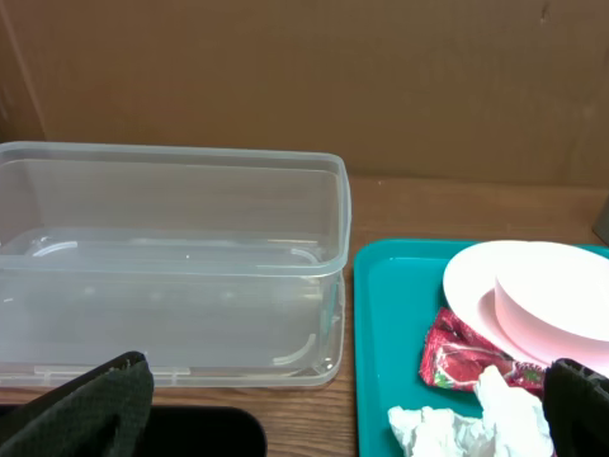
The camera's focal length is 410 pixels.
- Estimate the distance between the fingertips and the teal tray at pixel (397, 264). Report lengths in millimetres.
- 325 mm
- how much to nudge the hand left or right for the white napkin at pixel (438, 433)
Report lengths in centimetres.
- 5.0 cm to the right
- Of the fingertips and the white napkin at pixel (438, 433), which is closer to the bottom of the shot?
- the white napkin at pixel (438, 433)
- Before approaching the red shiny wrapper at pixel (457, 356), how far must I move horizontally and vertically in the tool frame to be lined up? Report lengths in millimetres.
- 77 mm to the right; 138 mm down
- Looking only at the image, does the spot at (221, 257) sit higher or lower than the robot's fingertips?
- higher
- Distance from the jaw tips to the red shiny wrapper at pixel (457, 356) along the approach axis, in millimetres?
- 154 mm
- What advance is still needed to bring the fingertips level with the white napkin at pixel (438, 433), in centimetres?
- 8.7 cm
